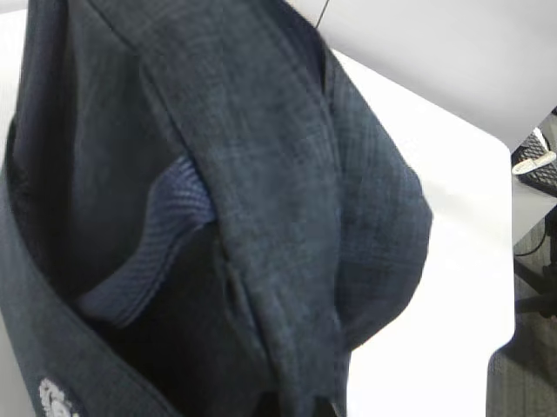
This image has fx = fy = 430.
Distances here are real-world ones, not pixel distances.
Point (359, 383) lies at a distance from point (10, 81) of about 395 millimetres.
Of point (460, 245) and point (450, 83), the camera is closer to point (460, 245).
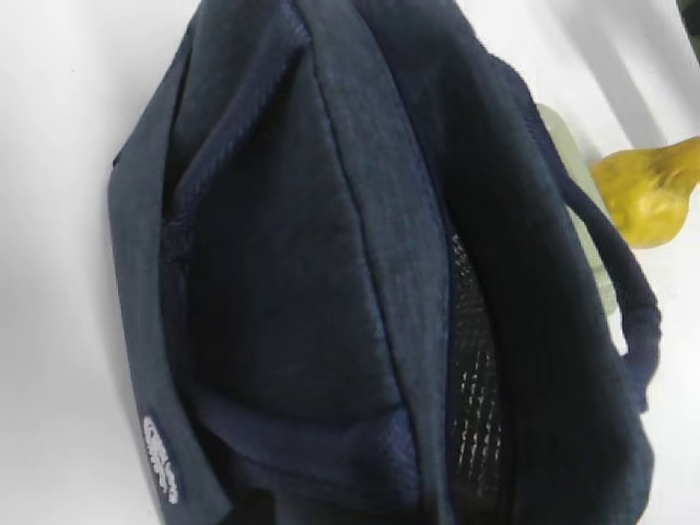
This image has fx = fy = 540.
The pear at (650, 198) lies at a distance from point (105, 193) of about 341 millimetres.
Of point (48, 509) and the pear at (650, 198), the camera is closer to point (48, 509).
